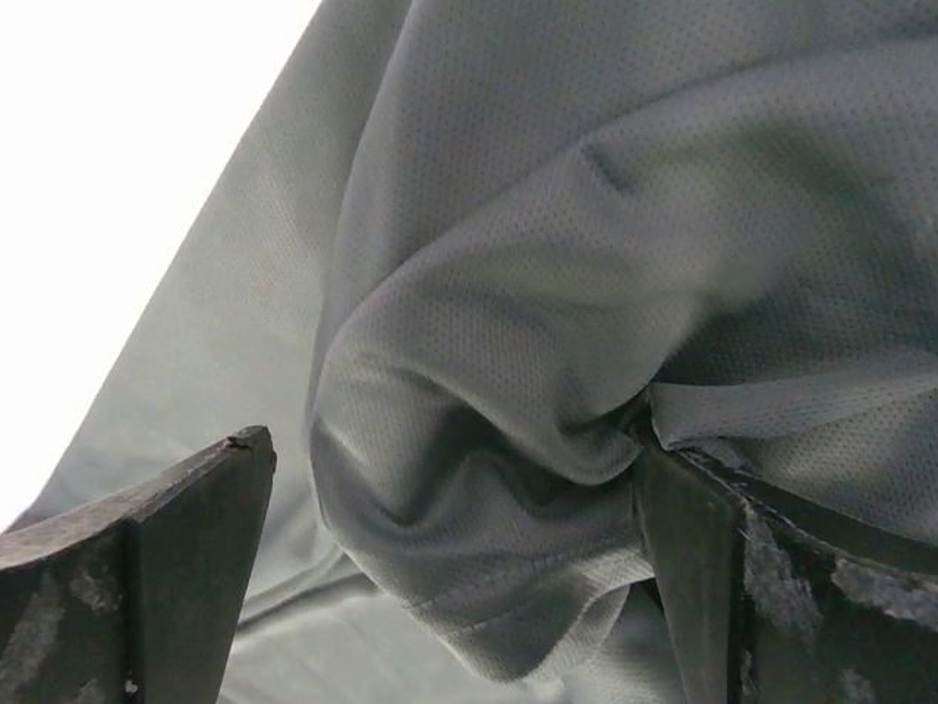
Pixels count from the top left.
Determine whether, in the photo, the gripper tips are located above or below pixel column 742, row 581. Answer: Above
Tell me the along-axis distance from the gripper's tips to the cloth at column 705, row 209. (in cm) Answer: 1.1 centimeters
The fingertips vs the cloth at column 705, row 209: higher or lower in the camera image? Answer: Lower
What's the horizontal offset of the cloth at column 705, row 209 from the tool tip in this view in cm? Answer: Right by 4.6 centimeters
